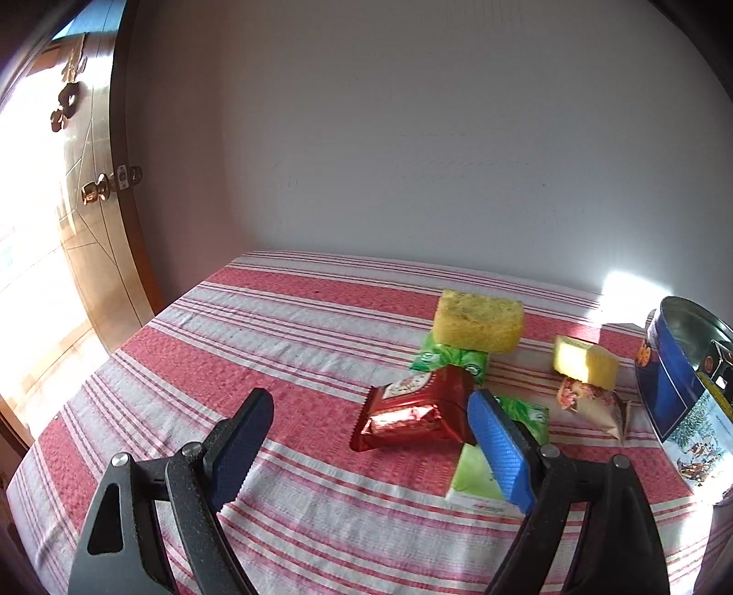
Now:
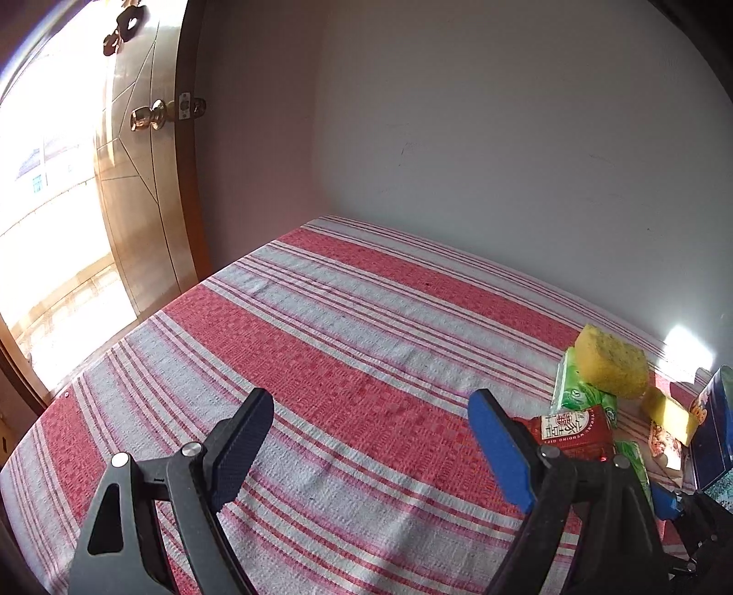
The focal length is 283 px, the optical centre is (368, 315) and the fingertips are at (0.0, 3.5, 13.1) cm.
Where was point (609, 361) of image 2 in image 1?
[458, 318]
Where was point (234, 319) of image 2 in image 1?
[166, 346]
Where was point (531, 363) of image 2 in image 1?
[403, 339]
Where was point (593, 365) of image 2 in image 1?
[440, 325]
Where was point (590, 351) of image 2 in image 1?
[440, 313]
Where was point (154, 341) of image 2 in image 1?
[114, 370]
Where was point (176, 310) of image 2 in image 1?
[129, 346]
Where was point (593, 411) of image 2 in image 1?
[440, 369]
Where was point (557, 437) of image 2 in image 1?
[394, 396]
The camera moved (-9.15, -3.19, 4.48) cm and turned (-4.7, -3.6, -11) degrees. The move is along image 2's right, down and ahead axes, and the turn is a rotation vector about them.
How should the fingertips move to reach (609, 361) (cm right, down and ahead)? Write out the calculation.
In image 1: (458, 318)
Lens distortion: too large to triangulate
Estimated depth: about 13.7 cm
Right of the camera: about 16.3 cm
Down from the camera: about 3.2 cm
From the fingertips = (right, down, depth) - fingertips = (16.3, 3.2, 13.7) - (0.0, 3.5, 13.1) = (16.3, -0.3, 0.6) cm
If I closed now, would that point be between the fingertips? no
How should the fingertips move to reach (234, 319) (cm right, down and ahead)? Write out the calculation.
In image 1: (166, 346)
Lens distortion: too large to triangulate
Estimated depth: about 21.3 cm
Right of the camera: about -11.0 cm
Down from the camera: about 0.4 cm
From the fingertips = (right, down, depth) - fingertips = (-11.0, 0.4, 21.3) - (0.0, 3.5, 13.1) = (-11.0, -3.1, 8.2) cm
If I closed now, would that point be between the fingertips? no
